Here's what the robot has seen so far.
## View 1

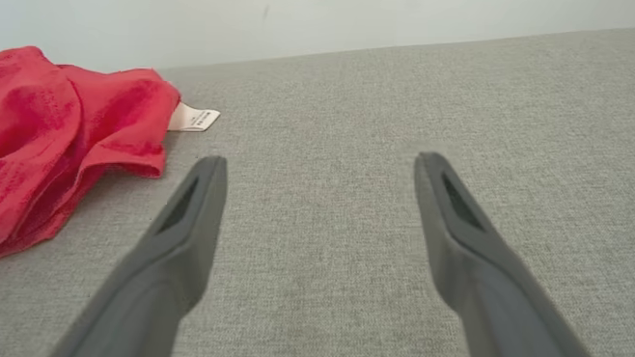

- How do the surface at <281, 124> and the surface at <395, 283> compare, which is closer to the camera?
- The surface at <395, 283>.
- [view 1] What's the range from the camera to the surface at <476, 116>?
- 297 mm.
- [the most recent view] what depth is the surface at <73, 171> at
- 261 mm.
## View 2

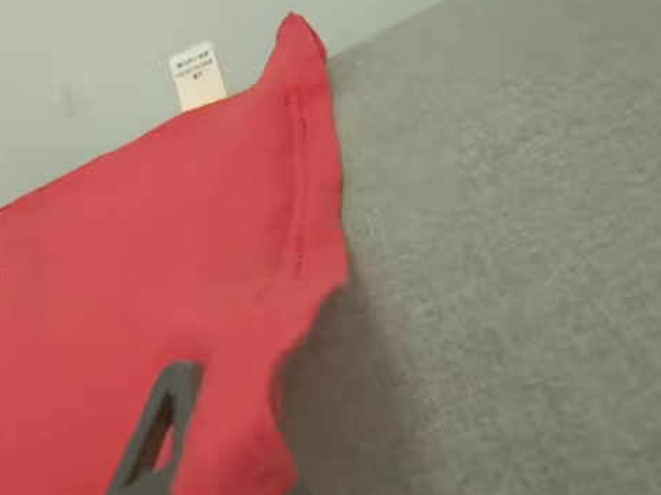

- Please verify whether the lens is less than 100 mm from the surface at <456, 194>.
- No.
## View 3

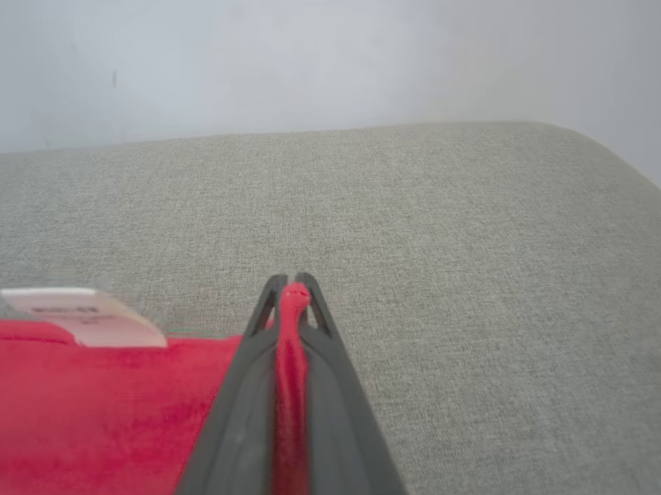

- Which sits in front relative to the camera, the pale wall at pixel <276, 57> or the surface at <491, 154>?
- The surface at <491, 154>.
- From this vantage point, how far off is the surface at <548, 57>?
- 430 mm.
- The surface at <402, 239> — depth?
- 191 mm.
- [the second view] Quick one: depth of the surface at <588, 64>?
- 252 mm.
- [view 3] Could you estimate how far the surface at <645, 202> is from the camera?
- 229 mm.
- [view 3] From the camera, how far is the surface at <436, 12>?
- 390 mm.
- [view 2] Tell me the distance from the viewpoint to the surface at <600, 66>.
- 249 mm.
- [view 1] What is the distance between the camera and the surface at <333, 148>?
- 286 mm.
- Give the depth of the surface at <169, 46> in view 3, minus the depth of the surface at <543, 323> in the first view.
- 311 mm.
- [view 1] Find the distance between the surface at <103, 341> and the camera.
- 68 mm.
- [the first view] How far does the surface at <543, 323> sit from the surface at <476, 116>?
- 247 mm.
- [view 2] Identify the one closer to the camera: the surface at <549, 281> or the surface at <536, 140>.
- The surface at <549, 281>.
